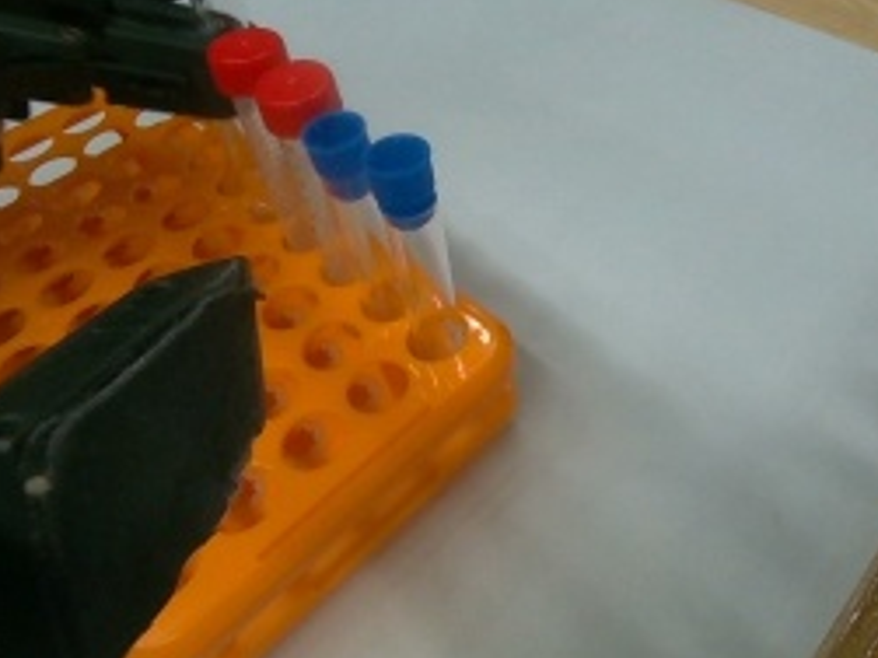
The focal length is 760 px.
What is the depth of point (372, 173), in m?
0.175
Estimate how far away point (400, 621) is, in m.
0.217
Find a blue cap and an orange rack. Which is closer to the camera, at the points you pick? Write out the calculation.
Blue cap: at (400, 166), depth ≈ 17.5 cm
Orange rack: at (117, 201), depth ≈ 27.9 cm
Comparison: 17.5 < 27.9
Closer to the camera: blue cap
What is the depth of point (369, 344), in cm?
22.5
